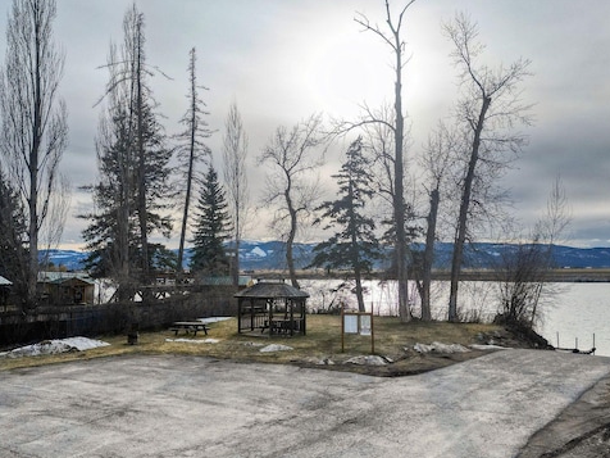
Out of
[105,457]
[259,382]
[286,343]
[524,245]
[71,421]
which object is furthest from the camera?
[524,245]

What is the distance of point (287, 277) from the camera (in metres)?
31.6

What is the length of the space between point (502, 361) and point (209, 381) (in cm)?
746

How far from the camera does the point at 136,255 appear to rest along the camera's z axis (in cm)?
2516

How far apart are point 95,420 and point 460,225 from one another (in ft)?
59.2

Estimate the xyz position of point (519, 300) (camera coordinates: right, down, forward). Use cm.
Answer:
(1032, 349, 2210)

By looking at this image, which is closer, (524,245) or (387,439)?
(387,439)

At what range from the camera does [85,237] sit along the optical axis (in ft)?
104

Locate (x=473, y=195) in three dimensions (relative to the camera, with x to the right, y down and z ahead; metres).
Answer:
(7.73, -1.48, 21.38)

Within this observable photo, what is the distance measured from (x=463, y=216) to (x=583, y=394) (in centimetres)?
1358

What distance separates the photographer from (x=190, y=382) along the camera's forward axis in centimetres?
908

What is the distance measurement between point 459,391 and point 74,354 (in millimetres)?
10579

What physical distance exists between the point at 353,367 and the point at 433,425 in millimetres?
4456

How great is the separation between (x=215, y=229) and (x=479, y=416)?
34674 millimetres

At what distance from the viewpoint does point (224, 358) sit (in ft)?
39.6

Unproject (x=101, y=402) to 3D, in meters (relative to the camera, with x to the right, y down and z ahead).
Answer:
(-3.43, 2.93, 7.52)

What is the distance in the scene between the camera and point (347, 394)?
816 centimetres

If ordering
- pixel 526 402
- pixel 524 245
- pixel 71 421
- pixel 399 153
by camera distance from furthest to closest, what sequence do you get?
pixel 524 245
pixel 399 153
pixel 526 402
pixel 71 421

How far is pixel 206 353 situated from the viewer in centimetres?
1285

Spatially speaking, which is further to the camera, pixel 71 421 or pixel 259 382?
pixel 259 382

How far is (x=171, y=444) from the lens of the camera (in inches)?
216

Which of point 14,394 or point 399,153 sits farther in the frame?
point 399,153

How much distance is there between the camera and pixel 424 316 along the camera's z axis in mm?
20858
